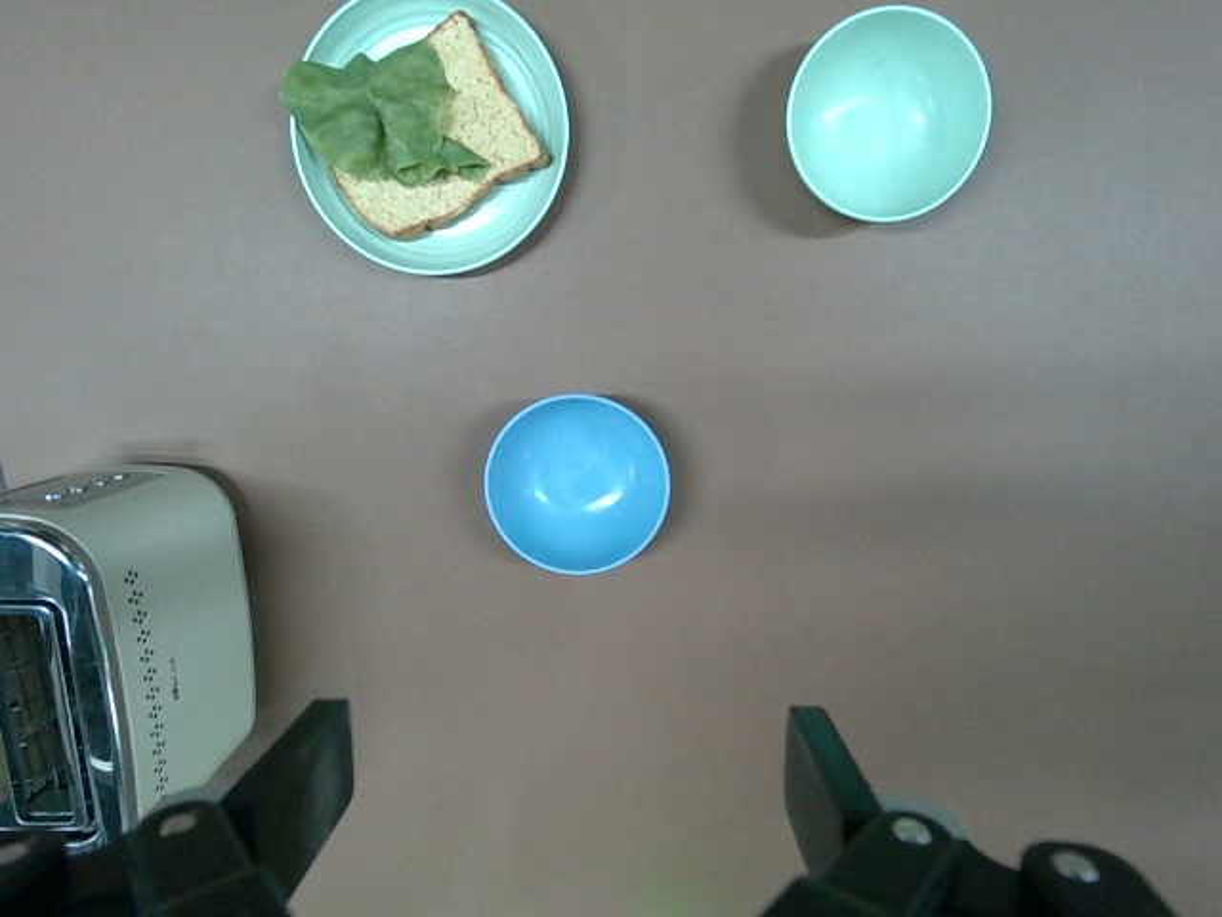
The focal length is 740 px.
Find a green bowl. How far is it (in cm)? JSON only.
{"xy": [888, 115], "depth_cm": 53.3}
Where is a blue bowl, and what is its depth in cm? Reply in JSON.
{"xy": [575, 472], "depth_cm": 58.0}
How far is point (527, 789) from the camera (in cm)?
64.1
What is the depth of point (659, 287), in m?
0.566
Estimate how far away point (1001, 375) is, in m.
0.572
